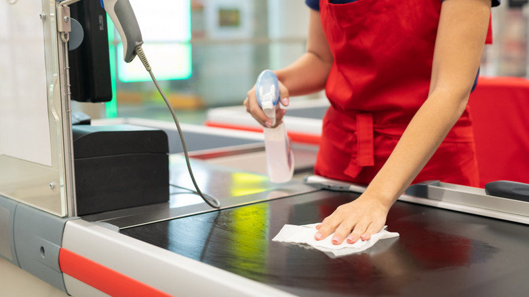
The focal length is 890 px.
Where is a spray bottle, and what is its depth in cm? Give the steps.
Location: (275, 133)
Edge pixels: (265, 70), (281, 182)
Size in the image = sqrt((281 - 265)**2 + (182 - 70)**2) = 113 px
True size ~ 23.0 cm
Distance = focal length * true size / size in the image = 890 * 23.0 / 113 = 181.2 cm
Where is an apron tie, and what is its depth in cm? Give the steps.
Location: (362, 145)
Edge pixels: (355, 177), (367, 112)
Size in the image = sqrt((367 - 355)**2 + (177 - 112)**2) = 66 px
True size ~ 12.6 cm
Distance = focal length * true size / size in the image = 890 * 12.6 / 66 = 169.9 cm
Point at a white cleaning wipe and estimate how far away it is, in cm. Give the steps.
Location: (327, 243)
Edge pixels: (275, 236), (398, 235)
Size in the image = sqrt((398 - 275)**2 + (236 - 235)**2) = 123 px
True size ~ 19.0 cm
Distance = focal length * true size / size in the image = 890 * 19.0 / 123 = 137.5 cm
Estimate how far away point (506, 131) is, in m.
2.398
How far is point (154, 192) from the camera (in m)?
1.631
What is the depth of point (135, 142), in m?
1.607
